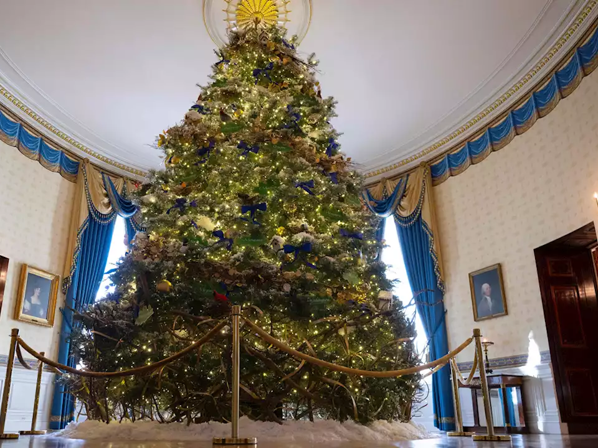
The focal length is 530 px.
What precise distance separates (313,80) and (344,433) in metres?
3.93

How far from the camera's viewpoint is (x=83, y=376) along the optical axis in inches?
178

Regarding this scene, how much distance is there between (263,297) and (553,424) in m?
5.74

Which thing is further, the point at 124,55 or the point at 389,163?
the point at 389,163

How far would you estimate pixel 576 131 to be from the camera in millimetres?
7910

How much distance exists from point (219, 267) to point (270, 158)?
4.58ft

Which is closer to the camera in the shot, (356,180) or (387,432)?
(387,432)

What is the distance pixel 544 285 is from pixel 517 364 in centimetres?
132

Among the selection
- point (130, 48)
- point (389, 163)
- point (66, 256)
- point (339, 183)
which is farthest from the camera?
point (389, 163)

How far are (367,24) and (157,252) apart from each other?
519 cm

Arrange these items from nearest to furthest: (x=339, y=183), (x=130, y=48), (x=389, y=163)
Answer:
1. (x=339, y=183)
2. (x=130, y=48)
3. (x=389, y=163)

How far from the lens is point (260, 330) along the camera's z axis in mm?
3777

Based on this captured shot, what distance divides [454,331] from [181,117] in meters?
6.67

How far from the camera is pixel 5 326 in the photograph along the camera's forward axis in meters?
8.57

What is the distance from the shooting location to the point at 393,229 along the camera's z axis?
11.9m

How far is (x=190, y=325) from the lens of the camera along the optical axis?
182 inches

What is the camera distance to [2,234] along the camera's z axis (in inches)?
343

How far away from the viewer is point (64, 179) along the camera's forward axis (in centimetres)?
1030

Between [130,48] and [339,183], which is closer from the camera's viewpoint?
[339,183]

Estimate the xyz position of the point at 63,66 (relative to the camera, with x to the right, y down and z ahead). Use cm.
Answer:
(-394, -264, 868)

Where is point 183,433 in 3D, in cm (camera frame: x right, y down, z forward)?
(-90, 164, 413)

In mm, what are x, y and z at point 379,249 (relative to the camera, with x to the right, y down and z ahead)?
(801, 254, 5439)

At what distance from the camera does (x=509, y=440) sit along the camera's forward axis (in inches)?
159
